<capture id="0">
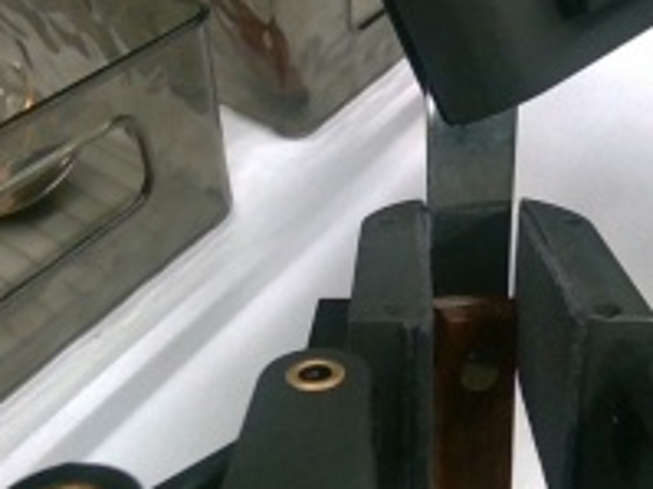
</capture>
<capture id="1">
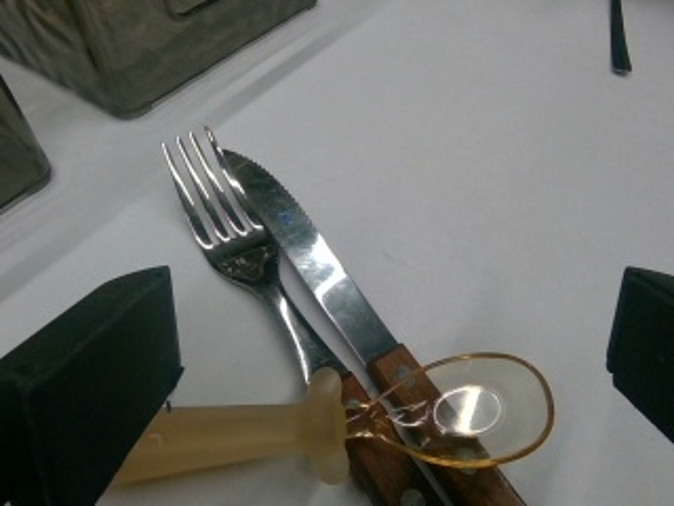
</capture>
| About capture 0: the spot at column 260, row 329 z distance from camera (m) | 0.220 |
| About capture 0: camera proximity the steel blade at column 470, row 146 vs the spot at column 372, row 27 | steel blade at column 470, row 146 |
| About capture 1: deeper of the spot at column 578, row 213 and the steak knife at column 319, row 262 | spot at column 578, row 213 |
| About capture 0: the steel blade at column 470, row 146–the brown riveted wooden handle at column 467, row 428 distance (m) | 0.036 |
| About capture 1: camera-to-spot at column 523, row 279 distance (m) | 0.163 |
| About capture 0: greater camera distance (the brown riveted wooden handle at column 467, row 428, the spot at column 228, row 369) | spot at column 228, row 369 |
